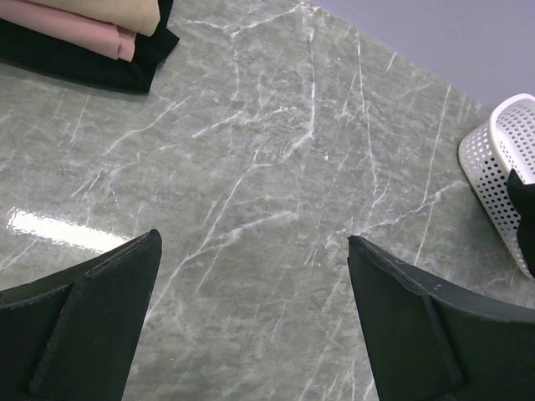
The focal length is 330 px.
Input: The black cloth at pixel 28,49, relative to the gripper: left side or right side?
Output: Left
Input: Please tell me the depth of the black cloth at pixel 28,49 as seen from the camera. Use mm.
Output: 317 mm
